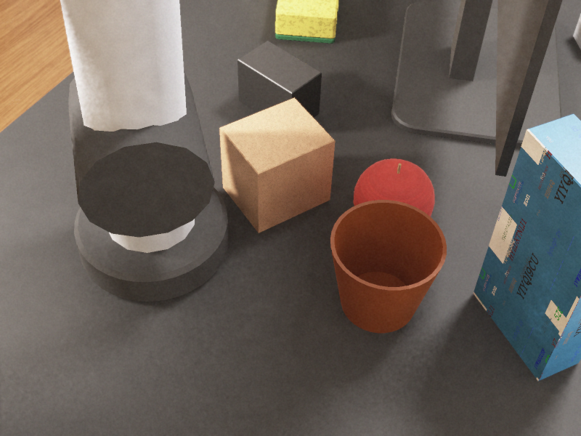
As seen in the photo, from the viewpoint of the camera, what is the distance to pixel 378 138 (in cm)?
81.5

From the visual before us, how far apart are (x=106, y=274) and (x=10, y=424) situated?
13.4 centimetres

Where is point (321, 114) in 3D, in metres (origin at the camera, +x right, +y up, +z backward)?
(0.031, 0.105, -0.836)

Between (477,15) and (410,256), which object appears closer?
(410,256)

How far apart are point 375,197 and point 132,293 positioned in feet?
0.710

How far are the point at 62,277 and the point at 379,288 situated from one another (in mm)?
276

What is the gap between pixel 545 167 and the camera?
1.784ft

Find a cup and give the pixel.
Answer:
(385, 259)

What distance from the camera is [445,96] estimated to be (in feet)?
2.767

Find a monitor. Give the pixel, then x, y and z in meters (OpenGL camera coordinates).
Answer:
[466,85], at (0.183, 0.138, -0.855)

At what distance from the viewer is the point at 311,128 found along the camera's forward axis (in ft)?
2.329

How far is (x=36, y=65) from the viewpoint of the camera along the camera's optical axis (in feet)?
6.061

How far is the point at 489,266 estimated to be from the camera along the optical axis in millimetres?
653

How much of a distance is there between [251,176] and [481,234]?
21.6cm

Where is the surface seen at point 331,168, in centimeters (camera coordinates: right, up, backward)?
(3.6, 4.4, -72.6)

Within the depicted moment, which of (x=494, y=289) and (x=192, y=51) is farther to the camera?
(x=192, y=51)

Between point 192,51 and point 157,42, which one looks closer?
point 157,42

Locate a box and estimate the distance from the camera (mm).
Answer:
(539, 251), 582 mm

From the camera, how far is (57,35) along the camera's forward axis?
1921 millimetres

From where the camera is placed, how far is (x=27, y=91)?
178.9cm
